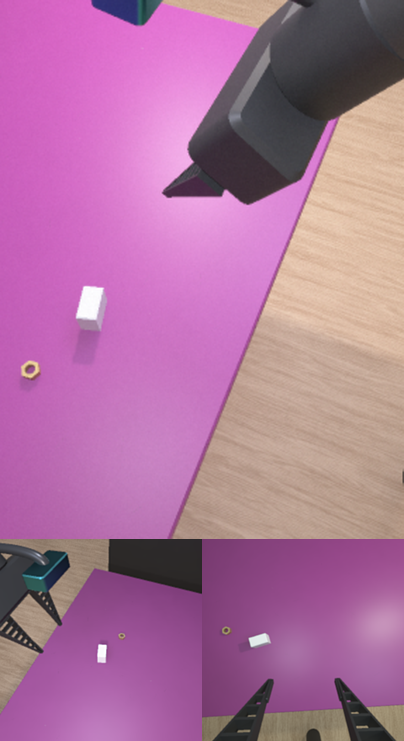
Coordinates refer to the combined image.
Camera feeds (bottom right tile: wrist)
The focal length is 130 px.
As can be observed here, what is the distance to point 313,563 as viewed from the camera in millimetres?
343

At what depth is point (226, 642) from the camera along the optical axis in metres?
0.318

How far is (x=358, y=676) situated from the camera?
30.2 cm

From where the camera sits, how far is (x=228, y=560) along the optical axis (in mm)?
346

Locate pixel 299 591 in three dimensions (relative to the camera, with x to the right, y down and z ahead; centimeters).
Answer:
(-0.7, -12.3, 33.3)

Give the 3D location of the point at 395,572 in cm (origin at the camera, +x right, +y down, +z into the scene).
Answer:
(24.9, -18.2, 33.8)

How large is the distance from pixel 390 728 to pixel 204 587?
3.909 ft

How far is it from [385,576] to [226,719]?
1098 mm

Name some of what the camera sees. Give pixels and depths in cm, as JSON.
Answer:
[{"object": "block", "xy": [259, 640], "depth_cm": 28.7}, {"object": "nut", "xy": [225, 629], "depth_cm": 31.7}]

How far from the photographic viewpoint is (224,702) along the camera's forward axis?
30.0cm

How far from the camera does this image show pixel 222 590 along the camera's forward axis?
0.335 m

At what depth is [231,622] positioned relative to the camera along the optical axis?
1.063ft

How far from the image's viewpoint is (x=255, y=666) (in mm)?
309
